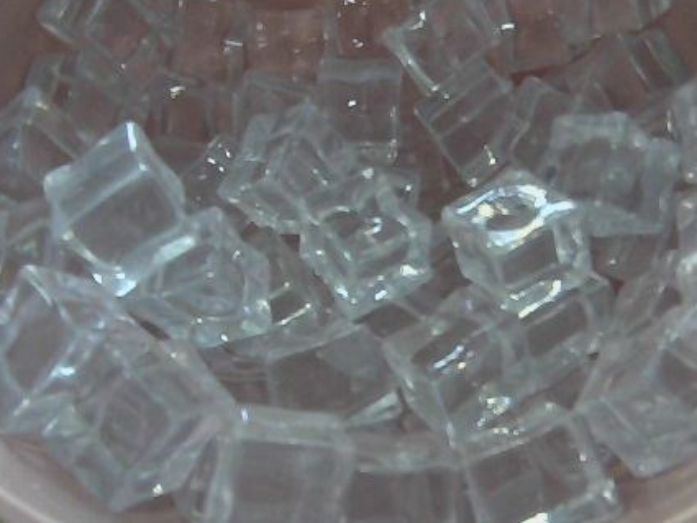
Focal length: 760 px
Depth comparison between point 15,204 and point 253,41: which is farther? Tell me briefly.

The more distant is point 253,41.

How far back from the lens is point 10,66? Roughly is fine. Tell me briefly.

Its depth is about 224 millimeters.

Compared with point 31,36, is point 676,517 farther from the camera? Write 1 for yes and 0 for no.

0

Taking 100 millimeters as the threshold, is point 161,128 beyond it from the camera? Write 1 for yes and 0 for no.

1

What's the depth of point 240,33 in this frame? Roughly is fine. Tell me briefly.

245 millimeters or so.

Estimate the true distance between point 240,33 and point 15,204. Roughly is fine. Tell me briefly.

The distance is about 89 millimeters.

